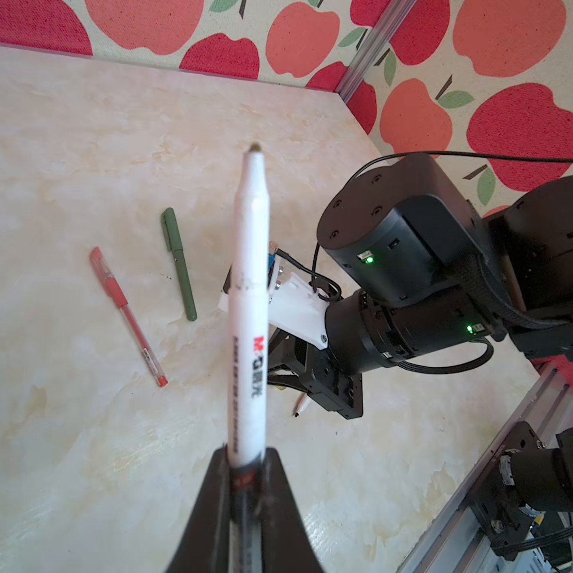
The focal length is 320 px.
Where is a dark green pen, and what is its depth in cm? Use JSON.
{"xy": [180, 263], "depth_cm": 36.6}
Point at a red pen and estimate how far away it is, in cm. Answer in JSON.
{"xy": [127, 313], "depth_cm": 31.9}
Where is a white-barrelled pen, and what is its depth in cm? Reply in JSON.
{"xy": [251, 279], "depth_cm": 7.4}
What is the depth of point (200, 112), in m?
0.528
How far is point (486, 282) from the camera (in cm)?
16.2
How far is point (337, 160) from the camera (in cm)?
64.4
